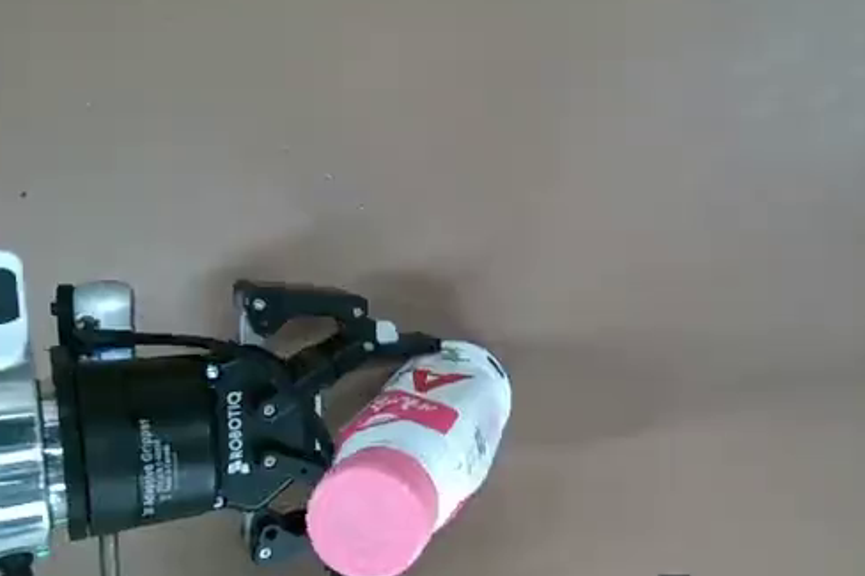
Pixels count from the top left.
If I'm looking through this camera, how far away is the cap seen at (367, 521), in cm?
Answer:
Roughly 20.5cm from the viewpoint.
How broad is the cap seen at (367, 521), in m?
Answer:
Just about 0.040m.
